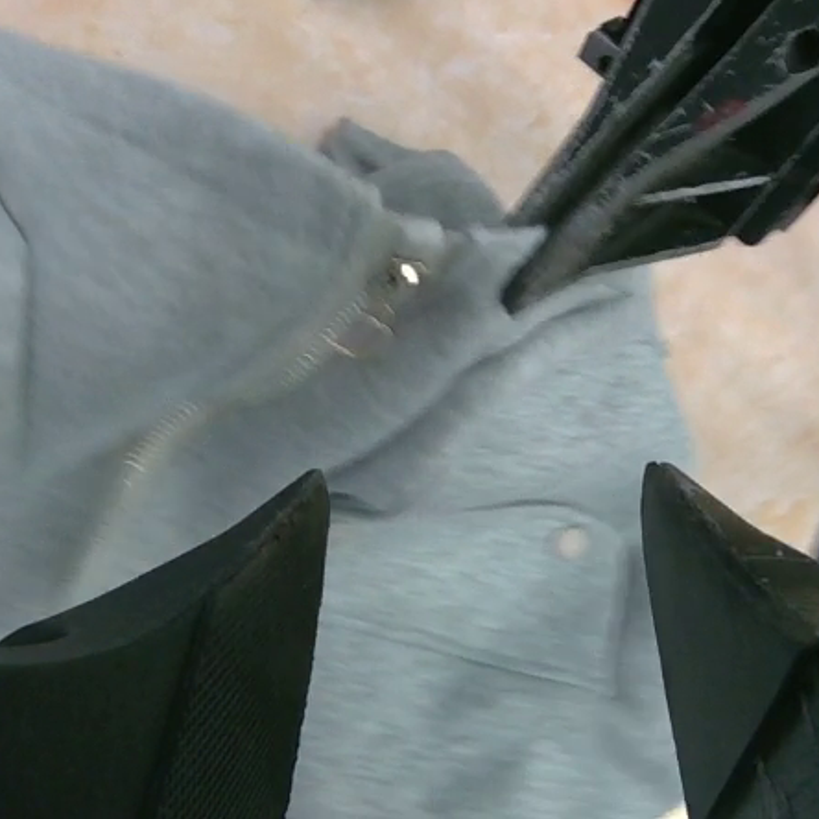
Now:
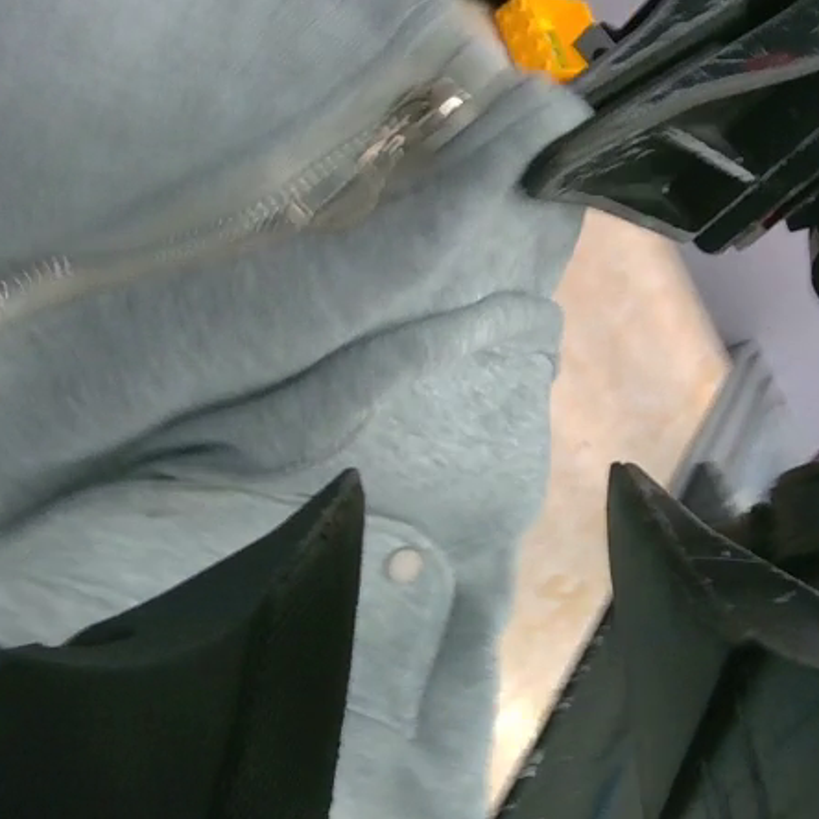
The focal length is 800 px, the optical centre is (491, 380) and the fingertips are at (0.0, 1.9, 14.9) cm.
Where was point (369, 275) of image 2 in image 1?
[402, 385]
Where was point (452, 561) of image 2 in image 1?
[617, 530]
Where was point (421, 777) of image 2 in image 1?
[623, 729]
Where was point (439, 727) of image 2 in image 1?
[632, 683]
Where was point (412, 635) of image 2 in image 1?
[593, 603]
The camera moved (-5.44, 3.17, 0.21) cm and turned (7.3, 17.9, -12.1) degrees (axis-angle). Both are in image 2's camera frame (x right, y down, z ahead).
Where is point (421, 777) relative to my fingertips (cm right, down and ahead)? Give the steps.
In image 1: (623, 729)
Lens distortion: small
Corrected for the turn = (623, 729) rotated by (-7.3, -17.9, 12.1) degrees = (279, 858)
Shift in x = 279 − 421 = -142 px
Pixels from centre = 279 − 491 = -212 px
Depth = (focal length × move right − pixels from centre × move ahead) / shift = (800 × (-5.44) − (-212) × 0.21) / (-142) = (-4352 − (-44.52)) / (-142) = -4307.48 / (-142) = 30.3 cm
Right of the camera = (x − centre x) × depth / focal length = (421 − 491) × 30.3 / 800 = -2.7 cm
Down from the camera = (y − centre y) × depth / focal length = (777 − 380) × 30.3 / 800 = 15.0 cm
Offset = (right, down, depth) − fingertips = (-2.7, 15.0, 30.3) − (0.0, 1.9, 14.9) = (-2.7, 13.1, 15.4) cm
Would closing now pinch that exact spot? no
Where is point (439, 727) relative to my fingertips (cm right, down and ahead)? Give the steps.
In image 1: (632, 683)
Lens distortion: small
Corrected for the turn = (632, 683) rotated by (-7.3, -17.9, 12.1) degrees = (299, 806)
Shift in x = 299 − 439 = -140 px
Pixels from centre = 299 − 491 = -192 px
Depth = (focal length × move right − pixels from centre × move ahead) / shift = (800 × (-5.44) − (-192) × 0.21) / (-140) = (-4352 − (-40.32)) / (-140) = -4311.68 / (-140) = 30.8 cm
Right of the camera = (x − centre x) × depth / focal length = (439 − 491) × 30.8 / 800 = -2.0 cm
Down from the camera = (y − centre y) × depth / focal length = (727 − 380) × 30.8 / 800 = 13.4 cm
Offset = (right, down, depth) − fingertips = (-2.0, 13.4, 30.8) − (0.0, 1.9, 14.9) = (-2.0, 11.5, 15.9) cm
Would closing now pinch that exact spot? no
